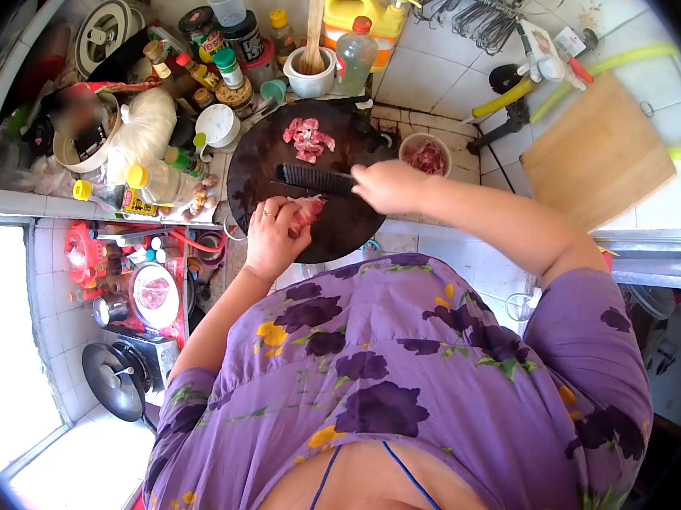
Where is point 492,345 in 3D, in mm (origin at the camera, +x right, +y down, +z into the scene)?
(124, 74, 178)

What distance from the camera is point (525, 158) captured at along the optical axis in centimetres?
45.5

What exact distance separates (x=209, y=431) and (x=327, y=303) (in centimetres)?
18.1

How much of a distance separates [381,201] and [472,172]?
61.5 centimetres

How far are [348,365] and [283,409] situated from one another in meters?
0.07

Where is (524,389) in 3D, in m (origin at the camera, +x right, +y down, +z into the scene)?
(0.126, 0.092, 0.129)

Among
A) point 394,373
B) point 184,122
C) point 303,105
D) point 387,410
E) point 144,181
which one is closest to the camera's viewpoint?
point 387,410

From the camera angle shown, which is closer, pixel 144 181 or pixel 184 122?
pixel 144 181

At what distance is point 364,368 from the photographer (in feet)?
0.66

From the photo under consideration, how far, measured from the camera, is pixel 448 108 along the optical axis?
0.73m

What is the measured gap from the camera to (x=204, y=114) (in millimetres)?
390

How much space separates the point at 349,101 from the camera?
50.4 cm

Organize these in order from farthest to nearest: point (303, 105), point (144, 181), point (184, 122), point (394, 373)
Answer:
point (303, 105) > point (184, 122) > point (144, 181) > point (394, 373)

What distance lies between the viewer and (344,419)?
0.544 ft

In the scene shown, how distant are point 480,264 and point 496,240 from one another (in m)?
0.59

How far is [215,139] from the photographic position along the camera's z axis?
0.40 m

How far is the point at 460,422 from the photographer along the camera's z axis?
0.13 metres

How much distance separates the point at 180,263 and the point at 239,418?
0.79 m

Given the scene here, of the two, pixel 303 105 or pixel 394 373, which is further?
pixel 303 105

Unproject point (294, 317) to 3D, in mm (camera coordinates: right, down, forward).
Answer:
(-46, 63, 256)

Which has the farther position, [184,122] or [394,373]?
[184,122]

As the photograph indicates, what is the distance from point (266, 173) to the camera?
1.493 ft

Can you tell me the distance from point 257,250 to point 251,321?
156 mm
